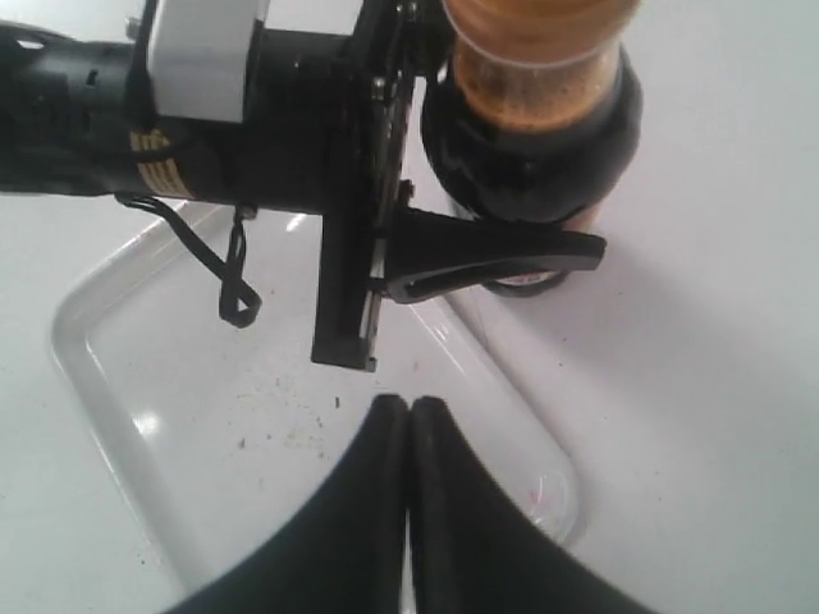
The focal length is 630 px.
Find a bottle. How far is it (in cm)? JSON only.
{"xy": [532, 108], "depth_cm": 15.3}
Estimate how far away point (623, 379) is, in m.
0.314
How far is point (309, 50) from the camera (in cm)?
20.2
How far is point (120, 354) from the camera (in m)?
0.359
